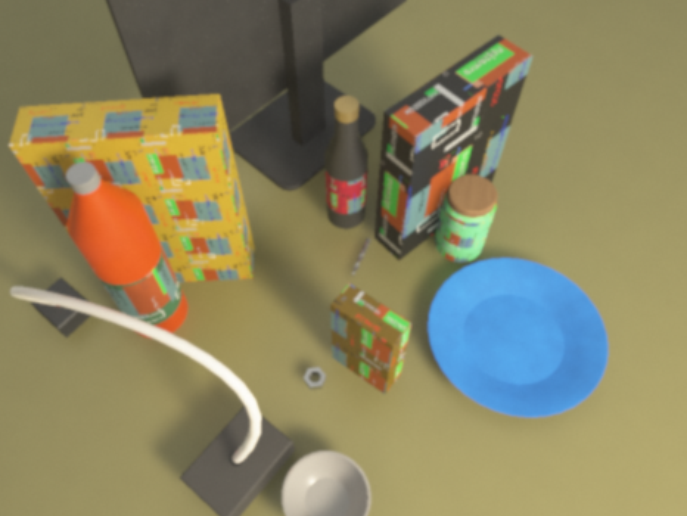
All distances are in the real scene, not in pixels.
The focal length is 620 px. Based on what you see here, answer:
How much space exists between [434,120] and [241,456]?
0.447 metres

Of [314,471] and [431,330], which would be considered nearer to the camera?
[314,471]

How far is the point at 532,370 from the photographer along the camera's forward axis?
840 millimetres

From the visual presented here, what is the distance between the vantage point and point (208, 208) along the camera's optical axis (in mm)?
765

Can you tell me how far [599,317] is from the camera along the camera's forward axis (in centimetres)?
86.1

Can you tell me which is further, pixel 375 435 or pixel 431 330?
pixel 431 330

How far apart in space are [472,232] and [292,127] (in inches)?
13.92

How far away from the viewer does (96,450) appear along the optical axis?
0.782 metres

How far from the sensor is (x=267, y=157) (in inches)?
40.50

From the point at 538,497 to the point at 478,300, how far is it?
26.7 centimetres

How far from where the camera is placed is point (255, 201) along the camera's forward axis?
3.258ft

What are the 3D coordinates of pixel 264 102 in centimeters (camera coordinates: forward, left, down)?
(93.5, 12.0, -23.4)

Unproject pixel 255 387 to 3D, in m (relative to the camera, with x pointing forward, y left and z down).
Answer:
(0.829, 0.119, 0.174)

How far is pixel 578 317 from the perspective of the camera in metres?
0.871

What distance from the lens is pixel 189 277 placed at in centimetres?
90.4

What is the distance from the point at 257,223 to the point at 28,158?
14.76 inches
